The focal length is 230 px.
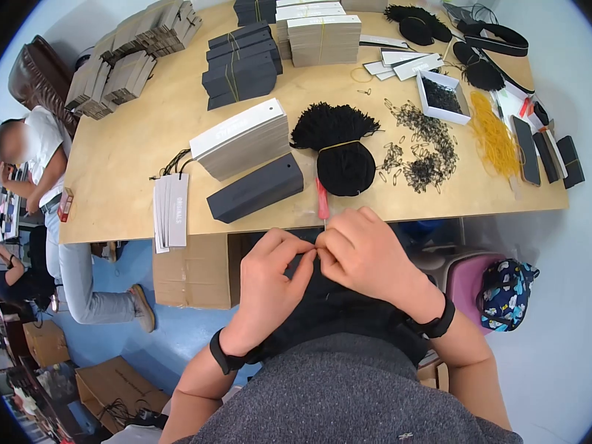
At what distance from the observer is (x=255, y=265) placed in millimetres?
233

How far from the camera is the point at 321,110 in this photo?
31.9 centimetres

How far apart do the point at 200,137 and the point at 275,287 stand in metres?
0.211

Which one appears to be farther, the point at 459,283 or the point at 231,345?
the point at 459,283

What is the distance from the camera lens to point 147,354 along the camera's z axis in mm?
1035

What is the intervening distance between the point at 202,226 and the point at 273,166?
16.2 cm

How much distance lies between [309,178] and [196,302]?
0.668 m

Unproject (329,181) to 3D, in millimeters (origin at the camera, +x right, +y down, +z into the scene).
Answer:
(46, -54, 303)

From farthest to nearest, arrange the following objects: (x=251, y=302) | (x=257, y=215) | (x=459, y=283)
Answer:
(x=459, y=283)
(x=257, y=215)
(x=251, y=302)

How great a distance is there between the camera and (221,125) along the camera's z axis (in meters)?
0.264

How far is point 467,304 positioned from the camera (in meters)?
0.513

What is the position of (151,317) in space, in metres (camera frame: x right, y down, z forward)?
(-0.866, 0.553, 1.062)

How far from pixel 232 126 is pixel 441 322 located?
0.362 m

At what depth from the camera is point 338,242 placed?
238mm

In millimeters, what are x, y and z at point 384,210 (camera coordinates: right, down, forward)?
(132, -18, 320)

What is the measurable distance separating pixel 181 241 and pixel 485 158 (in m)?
0.568

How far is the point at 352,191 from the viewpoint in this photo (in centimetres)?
29.2

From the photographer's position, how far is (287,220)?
1.089 feet

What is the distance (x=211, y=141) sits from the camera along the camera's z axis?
0.851 ft

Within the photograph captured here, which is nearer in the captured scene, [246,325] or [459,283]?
[246,325]

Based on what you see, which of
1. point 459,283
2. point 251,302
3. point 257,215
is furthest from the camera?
point 459,283

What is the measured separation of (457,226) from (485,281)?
1.602 feet

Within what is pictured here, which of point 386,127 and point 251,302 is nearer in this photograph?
point 251,302
